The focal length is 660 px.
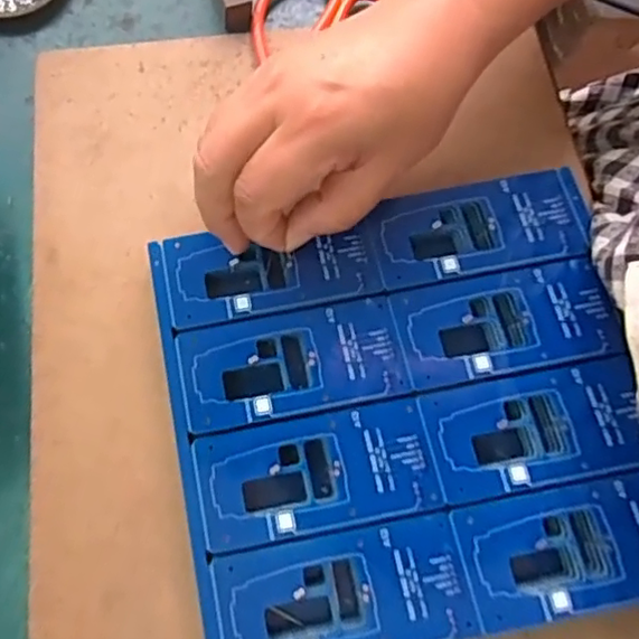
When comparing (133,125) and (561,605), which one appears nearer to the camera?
(561,605)

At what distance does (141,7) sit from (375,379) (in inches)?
8.79

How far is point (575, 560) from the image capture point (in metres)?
0.284

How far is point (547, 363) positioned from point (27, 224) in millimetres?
234

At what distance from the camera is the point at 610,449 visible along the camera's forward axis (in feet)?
0.952

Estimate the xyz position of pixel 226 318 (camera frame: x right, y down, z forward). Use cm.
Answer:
(-4.0, -0.2, 28.0)

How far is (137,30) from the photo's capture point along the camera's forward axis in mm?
315

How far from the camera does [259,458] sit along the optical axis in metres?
0.273

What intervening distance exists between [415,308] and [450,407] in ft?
0.131

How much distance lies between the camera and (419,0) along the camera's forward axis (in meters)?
0.243

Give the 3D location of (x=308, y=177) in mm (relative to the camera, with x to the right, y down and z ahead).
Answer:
(-5, -52, 234)

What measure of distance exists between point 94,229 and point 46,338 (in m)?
0.053

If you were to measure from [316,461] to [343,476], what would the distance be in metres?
0.020

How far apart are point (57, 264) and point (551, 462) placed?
0.715ft

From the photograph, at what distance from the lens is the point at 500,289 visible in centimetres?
29.6

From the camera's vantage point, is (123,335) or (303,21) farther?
(303,21)

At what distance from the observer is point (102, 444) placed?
28.2 cm

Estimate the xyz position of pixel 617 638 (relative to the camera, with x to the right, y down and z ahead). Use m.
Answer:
(0.105, 0.111, 0.300)

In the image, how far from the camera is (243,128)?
0.764 feet

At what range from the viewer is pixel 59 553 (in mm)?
274

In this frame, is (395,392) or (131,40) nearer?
(395,392)
